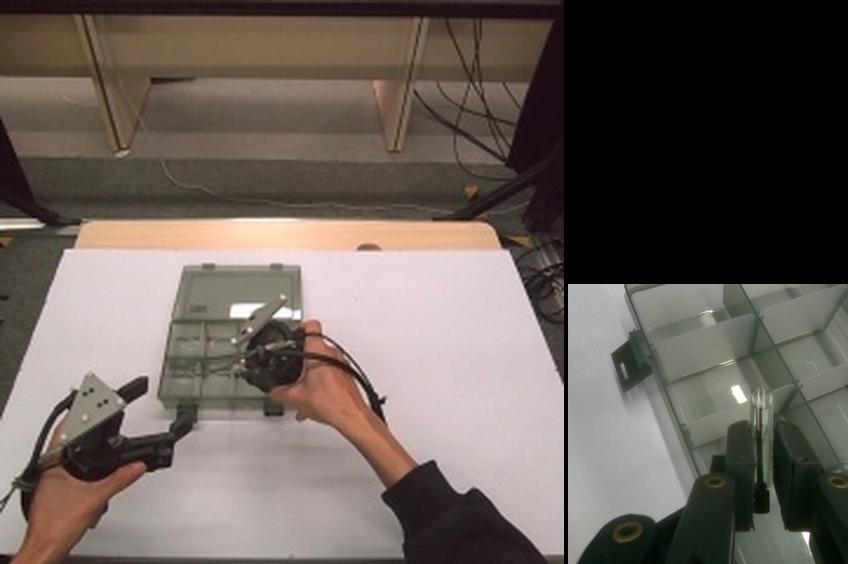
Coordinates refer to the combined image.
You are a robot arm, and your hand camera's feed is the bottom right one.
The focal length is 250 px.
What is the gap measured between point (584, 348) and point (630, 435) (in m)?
0.07

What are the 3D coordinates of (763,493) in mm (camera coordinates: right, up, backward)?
(20, -25, -89)

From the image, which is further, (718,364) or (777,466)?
(718,364)

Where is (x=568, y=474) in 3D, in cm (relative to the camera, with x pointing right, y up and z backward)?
(-8.3, -3.0, -16.1)

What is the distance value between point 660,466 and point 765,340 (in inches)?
3.90

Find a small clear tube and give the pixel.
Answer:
[759, 408]

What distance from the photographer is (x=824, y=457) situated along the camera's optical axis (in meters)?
0.13

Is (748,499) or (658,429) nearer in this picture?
(748,499)

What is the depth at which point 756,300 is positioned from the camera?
7.76 inches

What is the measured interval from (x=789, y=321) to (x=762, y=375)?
0.04 m

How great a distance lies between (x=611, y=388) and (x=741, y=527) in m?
0.14

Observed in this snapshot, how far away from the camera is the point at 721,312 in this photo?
7.56 inches

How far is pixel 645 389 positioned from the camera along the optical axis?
17.7cm

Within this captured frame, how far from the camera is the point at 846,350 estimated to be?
0.18 meters

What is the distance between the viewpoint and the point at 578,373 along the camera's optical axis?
18.2 cm

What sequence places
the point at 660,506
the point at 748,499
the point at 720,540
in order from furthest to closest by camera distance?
1. the point at 660,506
2. the point at 748,499
3. the point at 720,540

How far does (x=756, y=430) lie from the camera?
0.09 metres

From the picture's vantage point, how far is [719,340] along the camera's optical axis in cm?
15.4
